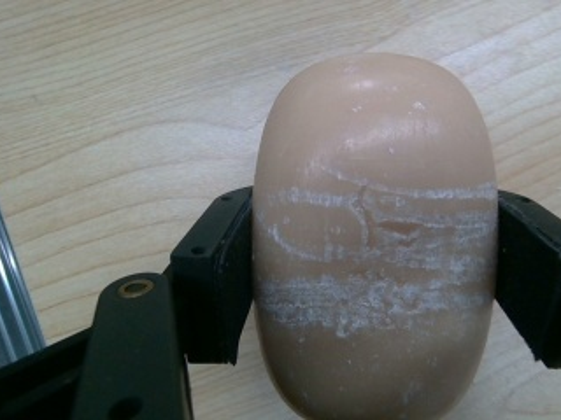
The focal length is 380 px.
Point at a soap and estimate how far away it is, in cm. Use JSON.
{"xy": [374, 217], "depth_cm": 7.5}
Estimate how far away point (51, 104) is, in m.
0.130
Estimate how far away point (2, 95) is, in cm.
13.1
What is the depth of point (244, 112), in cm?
12.8
